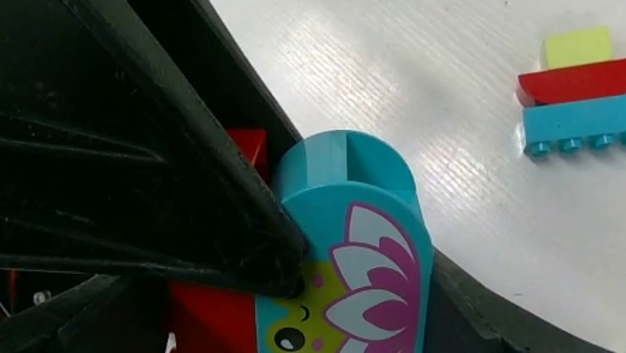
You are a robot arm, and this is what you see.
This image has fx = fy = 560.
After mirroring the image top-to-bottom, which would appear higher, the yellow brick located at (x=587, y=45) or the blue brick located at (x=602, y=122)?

The blue brick.

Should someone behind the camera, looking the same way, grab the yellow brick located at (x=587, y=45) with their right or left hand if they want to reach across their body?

Left.

